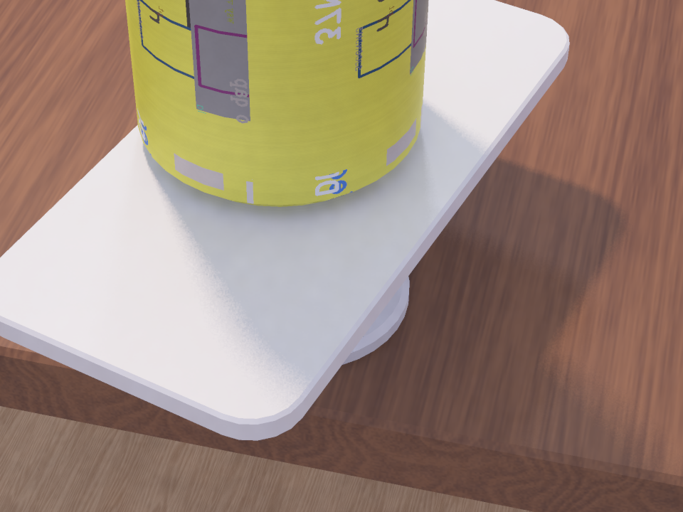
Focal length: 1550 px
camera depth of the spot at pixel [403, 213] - 43.0 centimetres.
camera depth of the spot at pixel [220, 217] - 42.8 centimetres.
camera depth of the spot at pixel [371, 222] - 42.7 centimetres.
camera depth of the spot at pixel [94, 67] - 57.7 centimetres.
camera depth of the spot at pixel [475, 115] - 46.2 centimetres.
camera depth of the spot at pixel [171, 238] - 42.1 centimetres.
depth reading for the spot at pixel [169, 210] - 43.0 centimetres.
